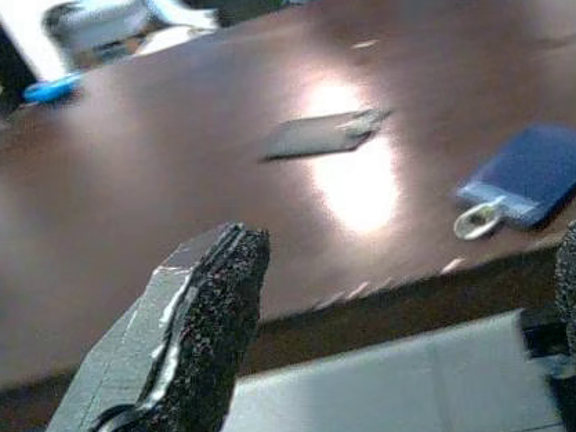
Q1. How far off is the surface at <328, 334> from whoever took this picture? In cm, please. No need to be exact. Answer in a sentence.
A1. Along the camera's viewing axis, the surface at <328, 334> is 38 cm out.

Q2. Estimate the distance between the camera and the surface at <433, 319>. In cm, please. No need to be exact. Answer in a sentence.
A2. Seen from the camera, the surface at <433, 319> lies at a depth of 36 cm.

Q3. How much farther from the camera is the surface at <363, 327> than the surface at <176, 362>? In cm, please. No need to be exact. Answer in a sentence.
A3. Subtracting the depth of the surface at <176, 362> from that of the surface at <363, 327> gives 30 cm.

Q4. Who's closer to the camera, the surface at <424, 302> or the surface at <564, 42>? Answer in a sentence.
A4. Looking at the surface at <424, 302> and the surface at <564, 42>, the camera sits closer to the surface at <424, 302>.

